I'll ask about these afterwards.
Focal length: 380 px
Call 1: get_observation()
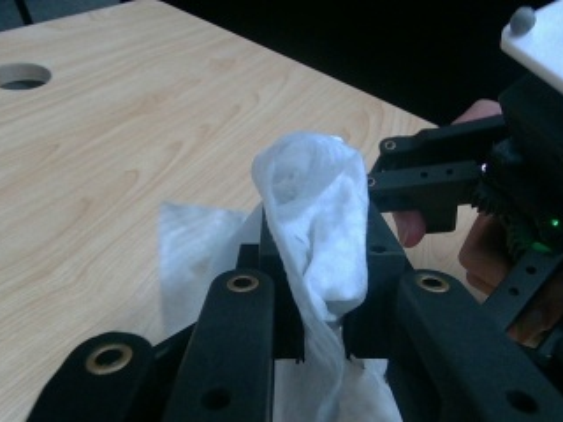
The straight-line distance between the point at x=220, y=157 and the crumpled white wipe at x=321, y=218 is 25 centimetres.
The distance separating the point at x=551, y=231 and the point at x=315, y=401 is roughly 11 centimetres.
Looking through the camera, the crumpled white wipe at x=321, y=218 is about 8 centimetres away.
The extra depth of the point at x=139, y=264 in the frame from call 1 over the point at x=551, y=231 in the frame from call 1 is 10 centimetres.
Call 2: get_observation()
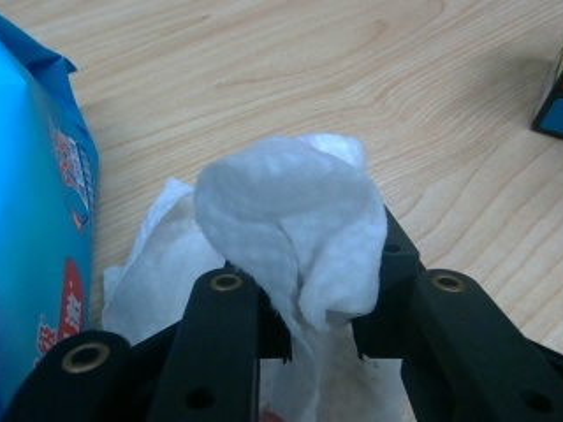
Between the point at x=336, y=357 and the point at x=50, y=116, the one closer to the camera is the point at x=336, y=357.
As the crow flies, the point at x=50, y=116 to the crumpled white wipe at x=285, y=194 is 8 centimetres.
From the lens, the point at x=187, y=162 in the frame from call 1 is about 30 centimetres away.
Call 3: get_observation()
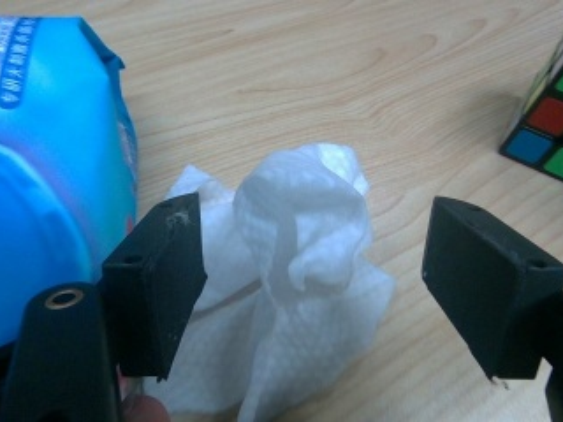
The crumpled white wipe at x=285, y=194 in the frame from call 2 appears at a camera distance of 8 centimetres.
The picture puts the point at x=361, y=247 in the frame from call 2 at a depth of 8 centimetres.
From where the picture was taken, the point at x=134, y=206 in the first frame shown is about 26 centimetres away.
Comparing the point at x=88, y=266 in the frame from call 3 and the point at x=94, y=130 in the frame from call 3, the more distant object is the point at x=94, y=130 in the frame from call 3.
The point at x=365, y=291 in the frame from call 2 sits 7 centimetres from the camera.
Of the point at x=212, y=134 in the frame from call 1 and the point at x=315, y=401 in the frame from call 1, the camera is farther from the point at x=212, y=134 in the frame from call 1.
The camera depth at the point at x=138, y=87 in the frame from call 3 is 20 centimetres.
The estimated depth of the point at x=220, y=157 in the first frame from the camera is 32 centimetres.
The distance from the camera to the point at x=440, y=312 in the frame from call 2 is 6 centimetres.
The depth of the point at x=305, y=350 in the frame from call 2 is 8 centimetres.
